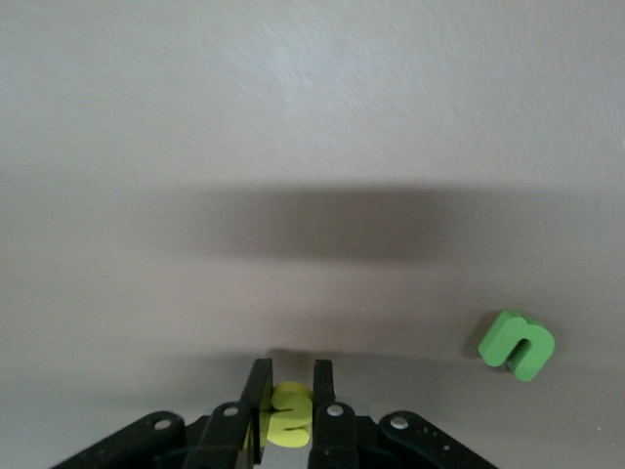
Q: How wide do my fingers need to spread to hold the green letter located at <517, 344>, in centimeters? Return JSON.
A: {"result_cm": 2.7}
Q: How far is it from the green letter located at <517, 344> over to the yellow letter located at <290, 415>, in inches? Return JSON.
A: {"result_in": 3.9}
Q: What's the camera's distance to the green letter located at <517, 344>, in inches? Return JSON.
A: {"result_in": 6.3}
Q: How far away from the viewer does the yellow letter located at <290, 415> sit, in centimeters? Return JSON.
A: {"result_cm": 14.8}
